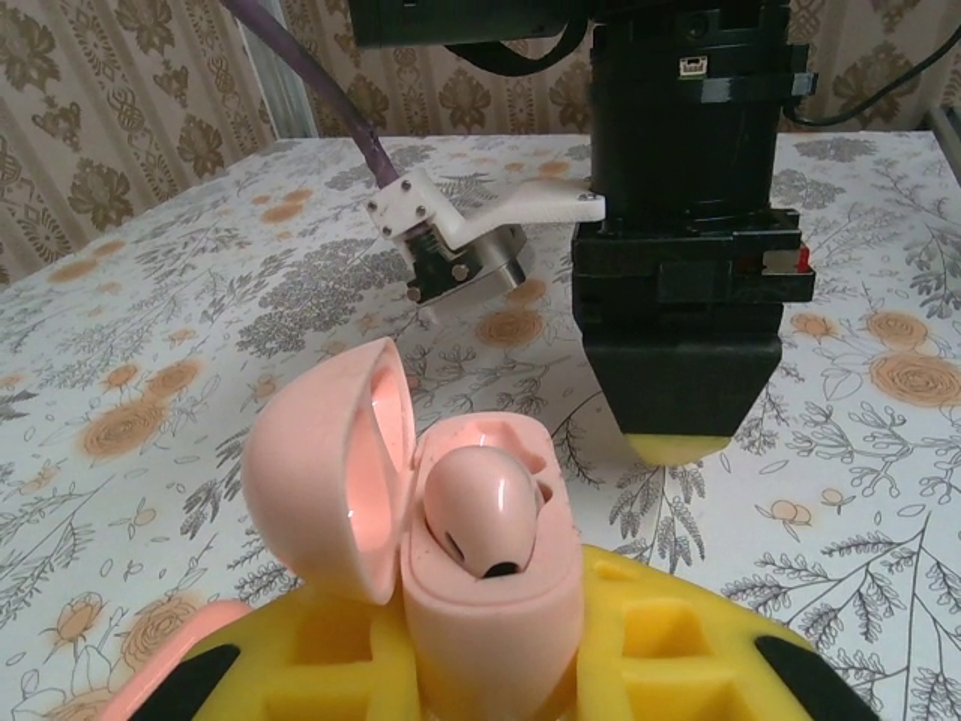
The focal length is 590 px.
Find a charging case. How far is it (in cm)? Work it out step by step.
Pixel: (398, 518)
Edge pixels: (296, 380), (575, 653)
Span in the image = √((575 − 296)² + (653 − 380)²) = 390 px
Physical span ≈ 4.4 cm
Depth = focal length × physical span / span in the image = 590 × 4.4 / 390 = 6.7 cm
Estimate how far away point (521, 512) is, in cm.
6.2
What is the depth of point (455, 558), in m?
0.062
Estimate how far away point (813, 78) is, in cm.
16.3
